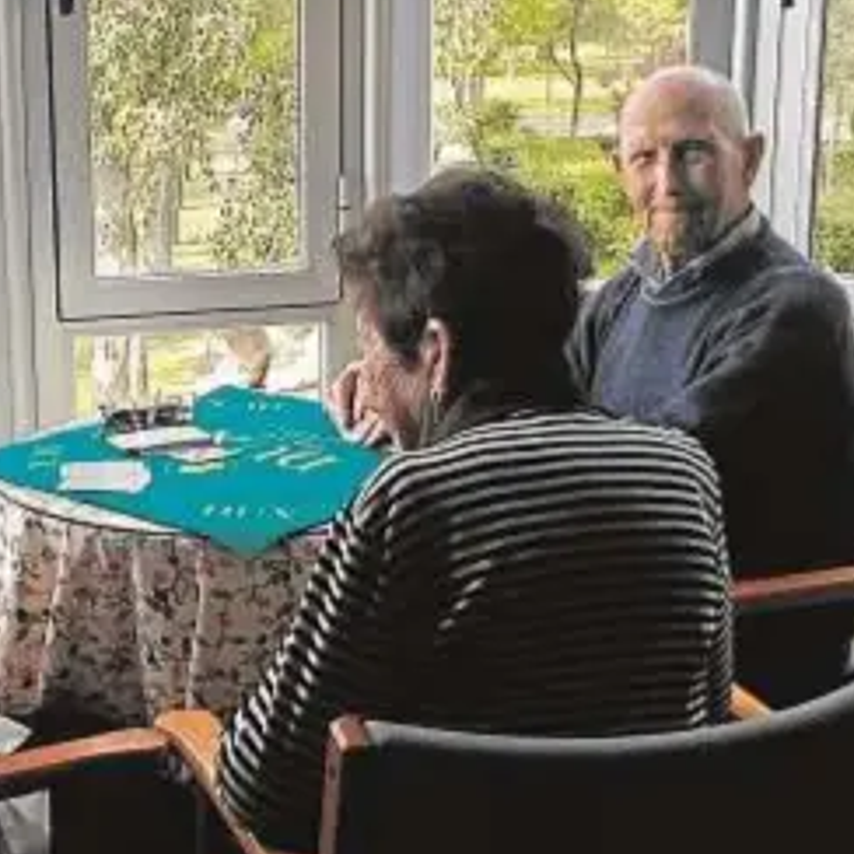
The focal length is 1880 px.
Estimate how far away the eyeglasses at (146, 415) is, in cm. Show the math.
Edges: (103, 422), (191, 409)
Real size ~ 12.5 cm
Size in the image = sqrt((191 - 103)**2 + (422 - 409)**2) = 89 px
Depth = focal length * real size / size in the image = 1880 * 12.5 / 89 = 264.0 cm
